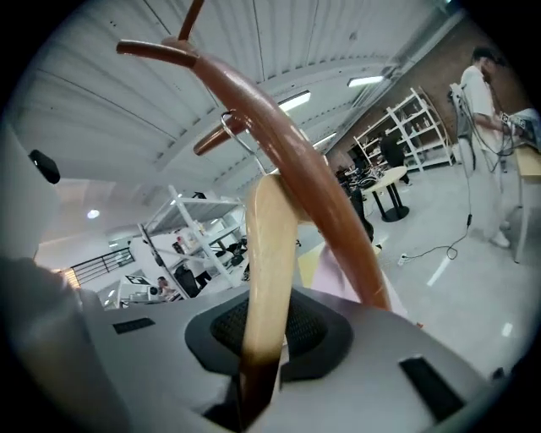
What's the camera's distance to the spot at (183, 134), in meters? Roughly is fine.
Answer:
I'd say 1.36 m.
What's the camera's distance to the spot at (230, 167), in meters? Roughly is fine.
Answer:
I'd say 3.19 m.
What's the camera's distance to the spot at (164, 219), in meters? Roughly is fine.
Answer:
I'd say 1.03 m.
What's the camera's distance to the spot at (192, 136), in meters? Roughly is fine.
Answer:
I'd say 1.37 m.
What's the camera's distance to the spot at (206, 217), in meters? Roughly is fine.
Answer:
I'd say 2.12 m.
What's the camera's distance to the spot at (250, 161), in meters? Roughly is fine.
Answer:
I'd say 3.20 m.
